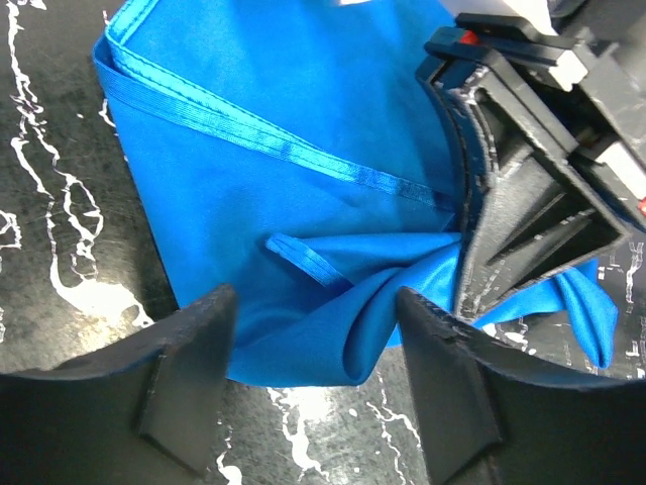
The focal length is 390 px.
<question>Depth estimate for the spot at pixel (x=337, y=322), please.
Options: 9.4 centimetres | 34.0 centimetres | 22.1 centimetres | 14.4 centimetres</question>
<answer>14.4 centimetres</answer>
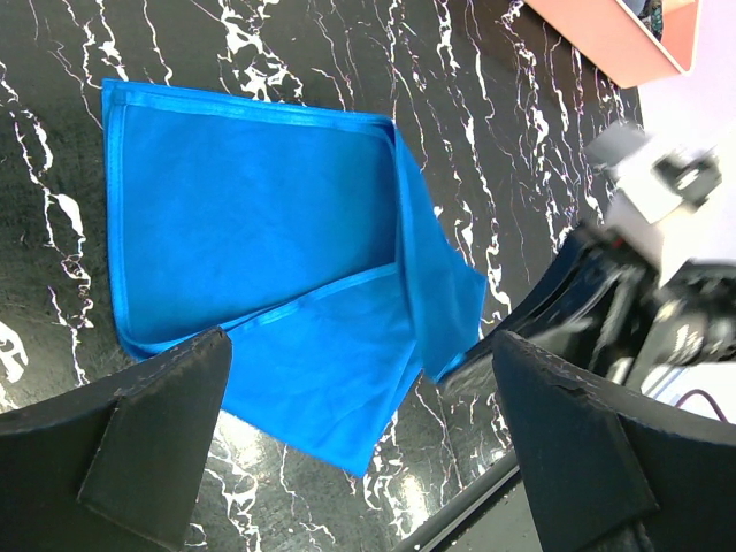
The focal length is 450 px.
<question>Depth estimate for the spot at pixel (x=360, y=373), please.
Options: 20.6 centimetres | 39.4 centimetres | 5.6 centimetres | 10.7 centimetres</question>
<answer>39.4 centimetres</answer>
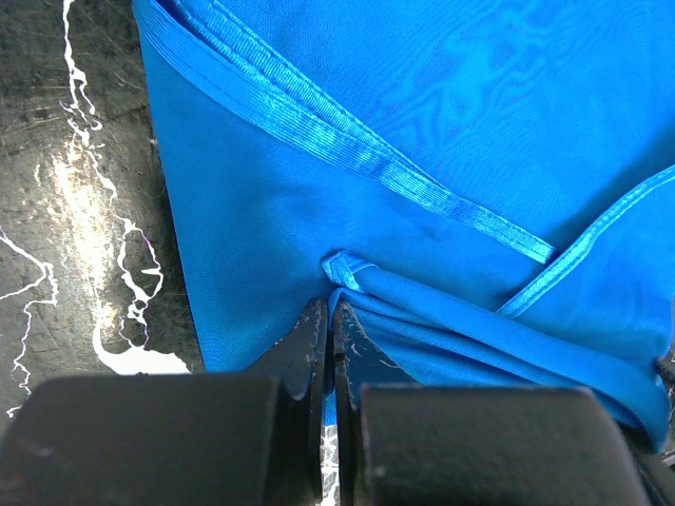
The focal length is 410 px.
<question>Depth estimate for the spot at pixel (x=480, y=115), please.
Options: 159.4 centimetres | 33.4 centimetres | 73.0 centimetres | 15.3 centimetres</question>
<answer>15.3 centimetres</answer>
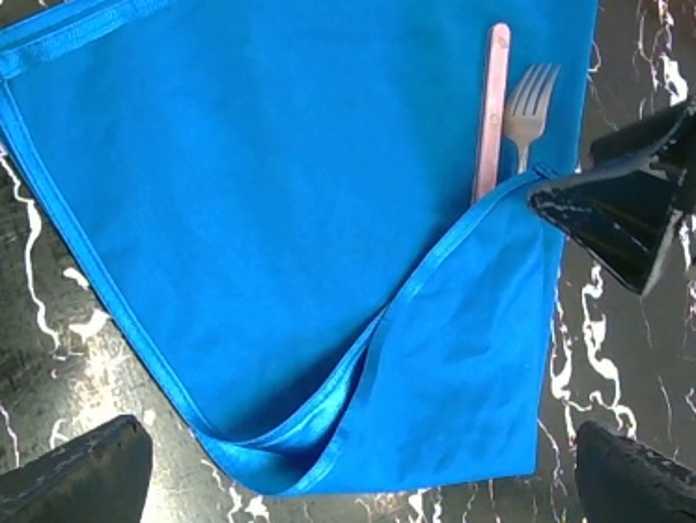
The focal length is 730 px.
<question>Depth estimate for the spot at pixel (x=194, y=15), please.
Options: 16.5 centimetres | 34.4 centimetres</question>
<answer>34.4 centimetres</answer>
